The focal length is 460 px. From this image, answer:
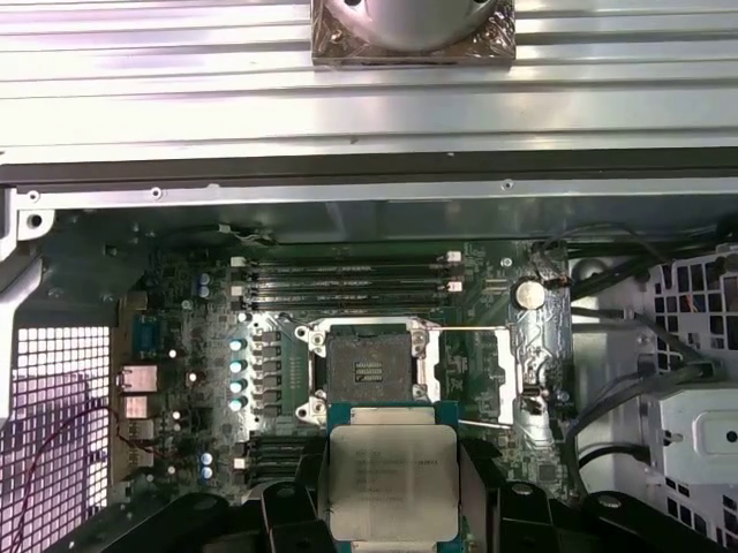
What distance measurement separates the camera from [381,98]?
35.5 cm

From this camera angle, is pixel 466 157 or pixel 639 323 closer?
pixel 466 157

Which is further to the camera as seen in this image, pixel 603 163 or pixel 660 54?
pixel 660 54

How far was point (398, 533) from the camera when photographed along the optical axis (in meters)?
0.152

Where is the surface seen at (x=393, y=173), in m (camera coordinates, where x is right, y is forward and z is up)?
(0.011, 0.179, 0.042)

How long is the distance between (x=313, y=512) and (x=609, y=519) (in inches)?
2.58

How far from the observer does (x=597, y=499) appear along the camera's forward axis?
107 mm

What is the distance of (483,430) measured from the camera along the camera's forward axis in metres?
0.316

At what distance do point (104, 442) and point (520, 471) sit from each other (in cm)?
27.2

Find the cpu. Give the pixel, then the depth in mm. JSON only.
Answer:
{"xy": [392, 478], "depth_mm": 154}

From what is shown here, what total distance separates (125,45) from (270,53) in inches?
4.50

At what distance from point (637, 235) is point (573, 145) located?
0.090 m

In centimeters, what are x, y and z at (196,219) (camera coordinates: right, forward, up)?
(-9.7, 26.0, 3.6)

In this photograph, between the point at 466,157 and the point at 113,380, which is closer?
the point at 466,157

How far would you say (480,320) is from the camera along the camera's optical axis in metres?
0.322

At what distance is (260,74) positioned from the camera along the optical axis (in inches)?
14.14

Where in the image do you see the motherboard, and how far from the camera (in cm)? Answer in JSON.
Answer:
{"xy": [173, 347], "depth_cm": 32.4}

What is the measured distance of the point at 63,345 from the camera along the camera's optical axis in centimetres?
24.7

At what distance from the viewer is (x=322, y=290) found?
12.76 inches
